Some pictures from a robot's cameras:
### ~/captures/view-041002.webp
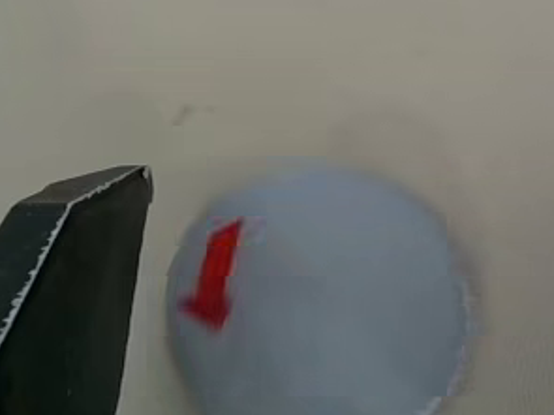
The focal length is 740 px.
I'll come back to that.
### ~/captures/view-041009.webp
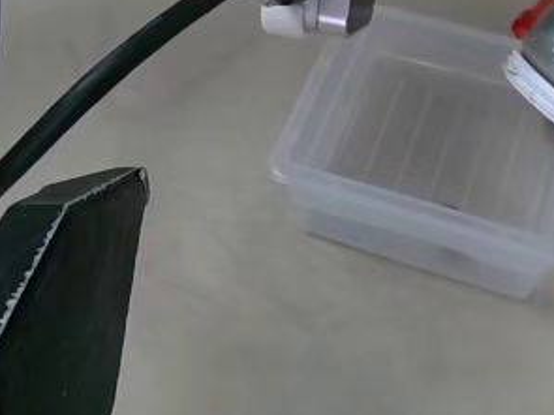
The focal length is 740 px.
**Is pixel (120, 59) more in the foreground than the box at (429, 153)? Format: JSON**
{"result": true}

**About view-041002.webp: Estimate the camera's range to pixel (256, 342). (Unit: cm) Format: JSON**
{"result_cm": 12.5}

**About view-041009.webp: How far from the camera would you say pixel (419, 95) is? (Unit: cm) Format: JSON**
{"result_cm": 30.8}

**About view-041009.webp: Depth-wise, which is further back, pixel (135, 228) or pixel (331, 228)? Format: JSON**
{"result": "pixel (331, 228)"}

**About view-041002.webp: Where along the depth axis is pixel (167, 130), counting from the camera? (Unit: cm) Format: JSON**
{"result_cm": 14.7}

